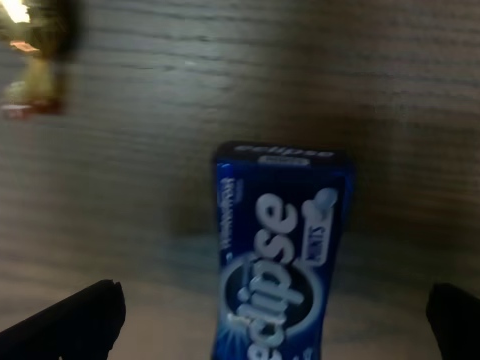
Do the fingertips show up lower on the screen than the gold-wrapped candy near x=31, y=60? Yes.
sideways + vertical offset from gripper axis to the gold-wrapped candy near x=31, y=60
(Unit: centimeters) Move 7.5 centimeters left and 6.0 centimeters up.
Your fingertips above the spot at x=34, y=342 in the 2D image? Yes.
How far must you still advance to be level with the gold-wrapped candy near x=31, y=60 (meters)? Approx. 0.029 meters.
